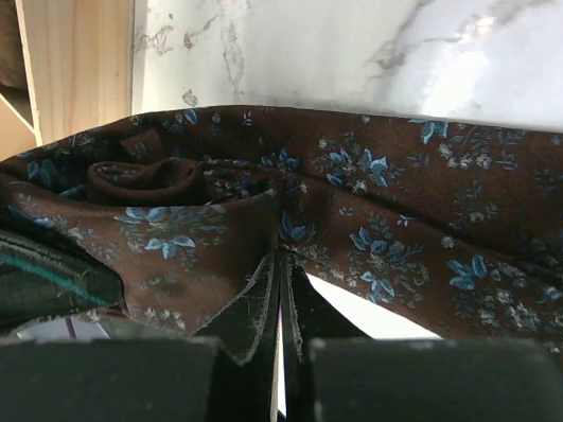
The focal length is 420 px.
Seen from the camera, the point at (340,55) lies at a depth of 13.1 cm.
Judging by eye, the point at (212,121) is 15.9 cm from the camera.
Out of the point at (317,122) and the point at (436,148), the one further from the camera is the point at (317,122).
As the crow flies, the point at (471,77) to the point at (317,122) is 5.0 cm.
Taking depth into account, the point at (212,121) and the point at (271,147) are 2.6 cm apart.
